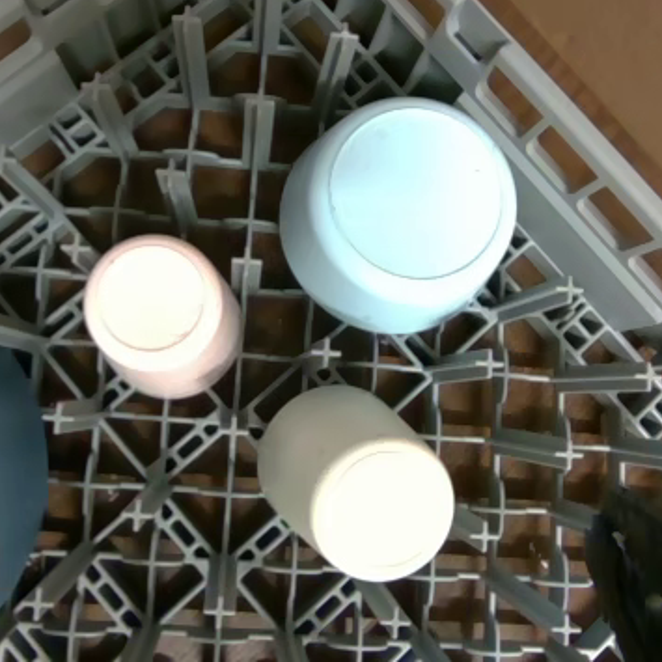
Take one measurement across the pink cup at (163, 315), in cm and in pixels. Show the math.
True size ≈ 5.7 cm
Endpoints: (108, 359), (218, 272)
Size in the image = sqrt((218 - 108)^2 + (359 - 272)^2) = 140 px
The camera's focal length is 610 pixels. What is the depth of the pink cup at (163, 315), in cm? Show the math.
Distance = focal length * true size / size in the image = 610 * 5.7 / 140 = 24.8 cm
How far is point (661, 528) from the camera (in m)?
0.079
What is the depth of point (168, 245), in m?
0.251
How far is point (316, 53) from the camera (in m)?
0.367
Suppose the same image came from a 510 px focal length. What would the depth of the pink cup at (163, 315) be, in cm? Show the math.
Distance = focal length * true size / size in the image = 510 * 5.7 / 140 = 20.8 cm
